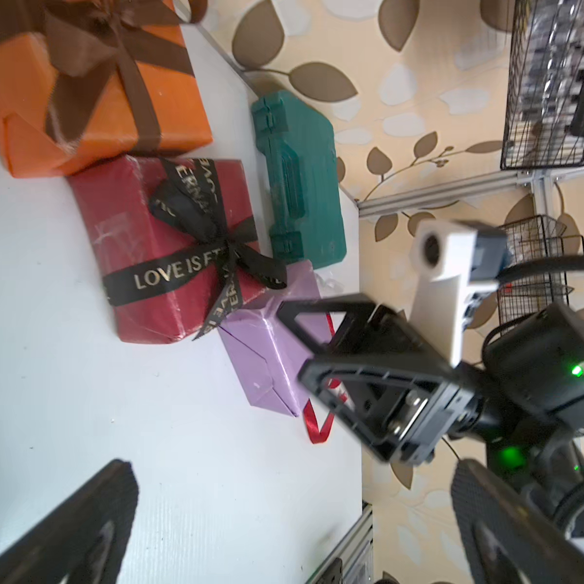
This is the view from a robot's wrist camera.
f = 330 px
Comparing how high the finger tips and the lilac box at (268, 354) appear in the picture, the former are lower.
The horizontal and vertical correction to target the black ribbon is 79 mm to the left and 34 mm up.
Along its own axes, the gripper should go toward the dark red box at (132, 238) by 120 mm to the left and 12 mm up.
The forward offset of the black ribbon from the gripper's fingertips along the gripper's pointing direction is 178 mm.
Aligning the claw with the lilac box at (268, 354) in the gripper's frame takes 29 mm to the left and 135 mm down.
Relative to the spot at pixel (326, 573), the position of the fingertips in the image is higher.
